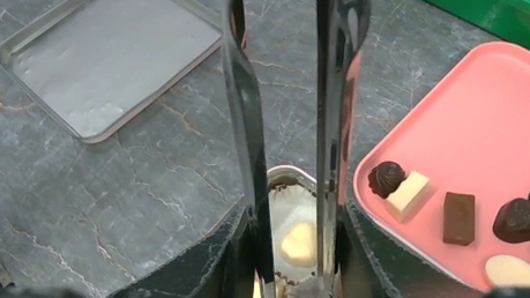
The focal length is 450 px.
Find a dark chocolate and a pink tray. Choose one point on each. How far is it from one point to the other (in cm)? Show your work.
Dark chocolate: at (517, 222), depth ~ 31.8 cm
Pink tray: at (509, 121), depth ~ 38.0 cm
Offset across the image ~ 7.8 cm
Depth offset = 38.0 - 31.8 = 6.2 cm
Distance = sqrt(offset across the image**2 + depth offset**2) = sqrt(7.8**2 + 6.2**2) = 10.0 cm
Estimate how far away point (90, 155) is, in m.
0.397
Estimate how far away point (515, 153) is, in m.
0.365
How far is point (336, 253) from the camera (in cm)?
13.7
